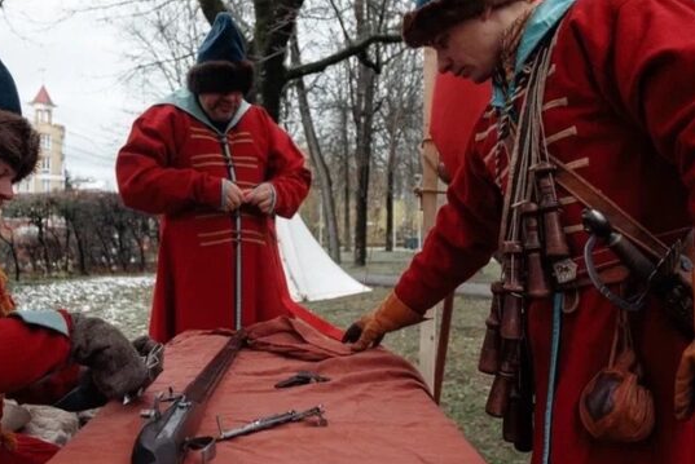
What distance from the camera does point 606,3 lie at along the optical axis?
1.60 meters

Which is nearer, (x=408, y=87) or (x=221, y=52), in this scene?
(x=221, y=52)

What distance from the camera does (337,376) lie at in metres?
2.01

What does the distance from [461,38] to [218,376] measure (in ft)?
3.93

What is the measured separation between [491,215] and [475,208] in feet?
0.18

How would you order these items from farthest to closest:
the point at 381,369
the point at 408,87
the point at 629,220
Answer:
the point at 408,87, the point at 381,369, the point at 629,220

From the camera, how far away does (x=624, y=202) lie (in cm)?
162

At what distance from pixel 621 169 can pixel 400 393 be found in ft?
2.67

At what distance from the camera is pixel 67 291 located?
33.1 feet

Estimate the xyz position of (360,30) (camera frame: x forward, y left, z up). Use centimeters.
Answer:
(1306, -19, 402)

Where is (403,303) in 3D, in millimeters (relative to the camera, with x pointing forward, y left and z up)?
(2332, -184, -252)

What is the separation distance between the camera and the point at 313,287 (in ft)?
26.6

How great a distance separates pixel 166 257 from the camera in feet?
11.6

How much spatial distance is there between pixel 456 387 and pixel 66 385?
404cm

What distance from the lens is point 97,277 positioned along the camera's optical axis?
12586 mm

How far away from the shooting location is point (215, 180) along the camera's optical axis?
132 inches

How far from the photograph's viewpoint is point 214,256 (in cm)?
346

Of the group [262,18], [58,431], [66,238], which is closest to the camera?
[58,431]

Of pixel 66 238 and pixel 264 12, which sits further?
pixel 66 238

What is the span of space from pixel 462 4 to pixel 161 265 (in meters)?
2.36

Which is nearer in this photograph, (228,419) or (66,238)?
(228,419)

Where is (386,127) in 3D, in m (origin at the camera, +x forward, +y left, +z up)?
(21.47, -1.15, 3.41)

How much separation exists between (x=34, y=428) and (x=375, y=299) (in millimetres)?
8217
